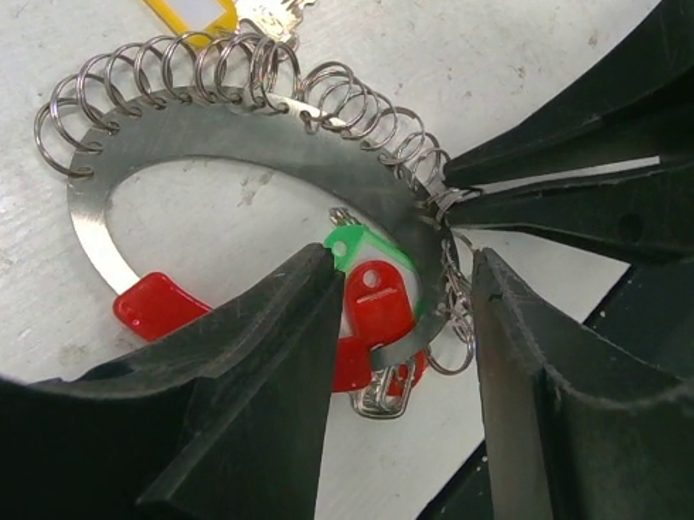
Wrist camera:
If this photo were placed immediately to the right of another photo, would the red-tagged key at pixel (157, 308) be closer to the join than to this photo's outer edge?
yes
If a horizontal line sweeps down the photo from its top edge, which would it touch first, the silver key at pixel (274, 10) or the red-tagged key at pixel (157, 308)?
the silver key
